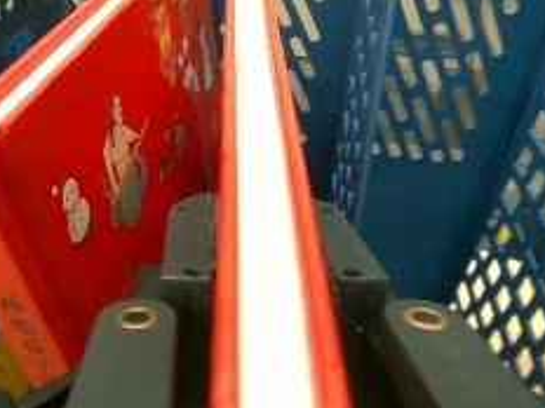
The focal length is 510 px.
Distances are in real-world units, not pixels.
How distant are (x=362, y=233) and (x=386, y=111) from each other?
0.082 meters

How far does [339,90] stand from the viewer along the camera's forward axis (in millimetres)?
265

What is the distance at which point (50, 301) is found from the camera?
0.087 metres

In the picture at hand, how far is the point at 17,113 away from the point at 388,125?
0.221 meters

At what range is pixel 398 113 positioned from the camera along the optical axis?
0.270m

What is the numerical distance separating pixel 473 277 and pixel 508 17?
0.134m

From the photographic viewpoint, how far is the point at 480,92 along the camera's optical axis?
25.9cm

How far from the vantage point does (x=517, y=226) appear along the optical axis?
0.251 meters

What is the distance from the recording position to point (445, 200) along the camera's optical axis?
298mm

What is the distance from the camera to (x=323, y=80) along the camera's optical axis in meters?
0.263

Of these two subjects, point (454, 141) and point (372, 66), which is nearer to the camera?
point (372, 66)

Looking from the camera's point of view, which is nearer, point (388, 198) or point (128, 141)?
point (128, 141)

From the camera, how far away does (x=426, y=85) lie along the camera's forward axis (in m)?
0.259

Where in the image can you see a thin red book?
(268, 214)

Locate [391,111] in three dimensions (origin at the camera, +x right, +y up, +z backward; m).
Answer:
(0.059, 0.047, -0.269)

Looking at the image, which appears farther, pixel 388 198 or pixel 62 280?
pixel 388 198

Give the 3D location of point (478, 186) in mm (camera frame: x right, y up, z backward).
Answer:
(109, 9, -291)

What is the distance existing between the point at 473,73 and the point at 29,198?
0.227 metres
